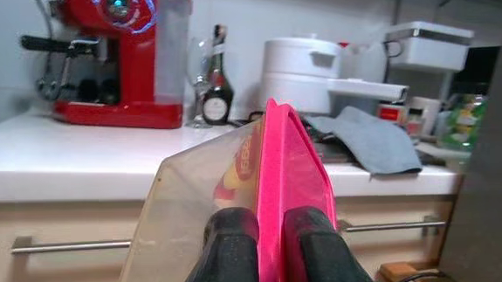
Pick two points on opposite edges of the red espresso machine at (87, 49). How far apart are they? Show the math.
Physical size: about 31.0 cm
Endpoints: (21, 44), (185, 57)
Apparent size = sqrt((185 - 21)^2 + (57 - 44)^2) = 165 px
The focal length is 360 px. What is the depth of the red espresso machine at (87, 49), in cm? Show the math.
Depth = focal length * physical size / apparent size = 360 * 31.0 / 165 = 67.6 cm
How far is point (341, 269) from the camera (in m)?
0.069
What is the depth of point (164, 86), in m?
0.725
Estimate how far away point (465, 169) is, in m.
0.565
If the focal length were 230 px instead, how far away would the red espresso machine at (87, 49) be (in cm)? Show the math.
Depth = focal length * physical size / apparent size = 230 * 31.0 / 165 = 43.2 cm
